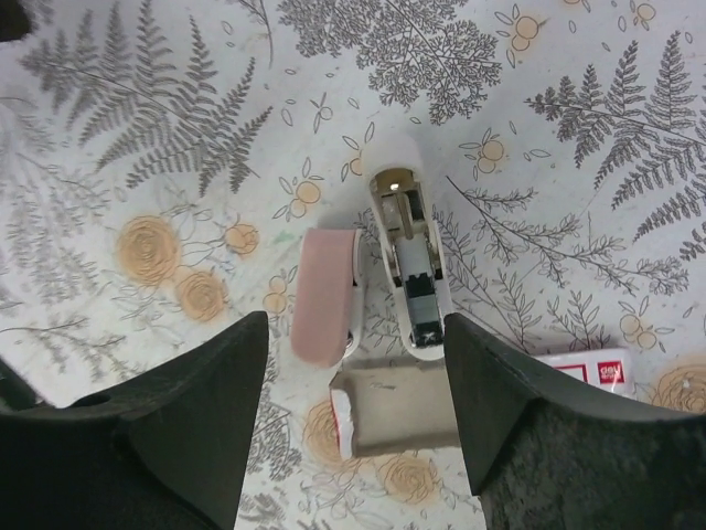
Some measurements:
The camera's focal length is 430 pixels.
Give the distance from the end effector fingertips to the open stapler seen at (409, 265). Use cm.
approx. 6.0cm
